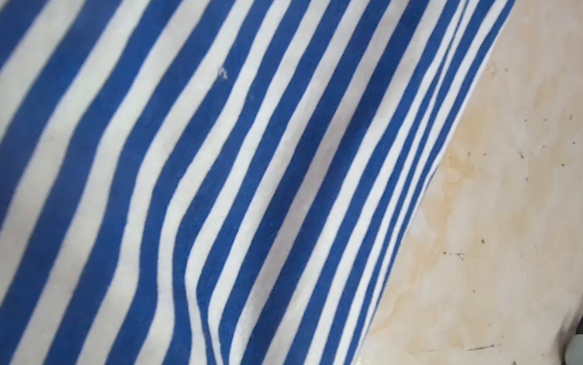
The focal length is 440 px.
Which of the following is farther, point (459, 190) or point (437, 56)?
point (459, 190)

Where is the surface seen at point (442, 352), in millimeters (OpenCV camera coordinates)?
(69, 75, 207)

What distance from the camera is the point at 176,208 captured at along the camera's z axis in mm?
100

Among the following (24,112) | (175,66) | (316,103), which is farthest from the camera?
(316,103)

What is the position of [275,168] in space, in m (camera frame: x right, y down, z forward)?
(-0.005, -0.003, 0.121)

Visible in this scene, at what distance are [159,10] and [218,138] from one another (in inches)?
1.16

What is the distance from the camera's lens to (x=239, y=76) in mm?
110

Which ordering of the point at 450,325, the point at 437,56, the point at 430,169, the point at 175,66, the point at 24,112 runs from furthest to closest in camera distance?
1. the point at 450,325
2. the point at 430,169
3. the point at 437,56
4. the point at 175,66
5. the point at 24,112

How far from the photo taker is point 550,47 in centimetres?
25.7

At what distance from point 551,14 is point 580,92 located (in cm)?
5.7

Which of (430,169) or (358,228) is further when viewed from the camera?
(430,169)

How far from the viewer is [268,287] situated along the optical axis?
0.121 metres

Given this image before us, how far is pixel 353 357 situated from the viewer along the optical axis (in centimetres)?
16.1

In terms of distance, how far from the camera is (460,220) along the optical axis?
21.0cm

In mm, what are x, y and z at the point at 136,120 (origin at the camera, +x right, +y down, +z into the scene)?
(-33, -12, 90)

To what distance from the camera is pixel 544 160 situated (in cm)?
26.2

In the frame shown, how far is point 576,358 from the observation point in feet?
0.948

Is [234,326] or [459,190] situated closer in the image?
[234,326]

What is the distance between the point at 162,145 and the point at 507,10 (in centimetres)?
18.0

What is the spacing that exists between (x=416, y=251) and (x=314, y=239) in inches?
3.00

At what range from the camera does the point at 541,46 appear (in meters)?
0.250

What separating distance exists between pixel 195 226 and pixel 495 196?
175 mm
